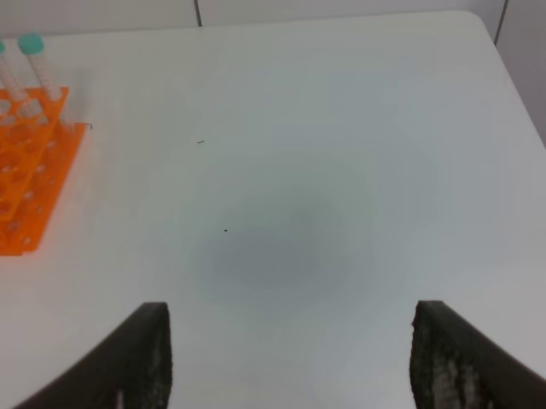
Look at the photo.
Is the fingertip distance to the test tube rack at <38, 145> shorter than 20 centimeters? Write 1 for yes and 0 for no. 0
